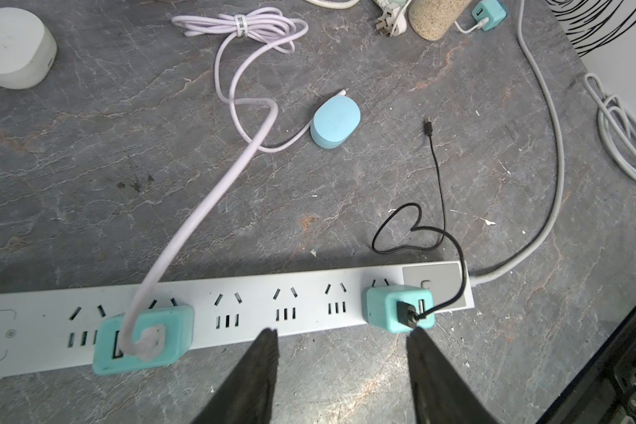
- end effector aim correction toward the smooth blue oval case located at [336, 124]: Left 0.006 m; up 0.004 m.
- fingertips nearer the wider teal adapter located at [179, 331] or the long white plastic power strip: The wider teal adapter.
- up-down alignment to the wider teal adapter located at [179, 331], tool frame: Down 0.057 m.
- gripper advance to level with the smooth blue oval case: 0.221 m.
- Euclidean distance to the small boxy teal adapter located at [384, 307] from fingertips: 0.115 m.
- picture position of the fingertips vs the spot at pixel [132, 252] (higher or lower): Lower.
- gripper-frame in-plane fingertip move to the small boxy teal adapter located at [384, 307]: Right 0.031 m; down 0.080 m.
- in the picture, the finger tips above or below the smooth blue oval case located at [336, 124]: Below.
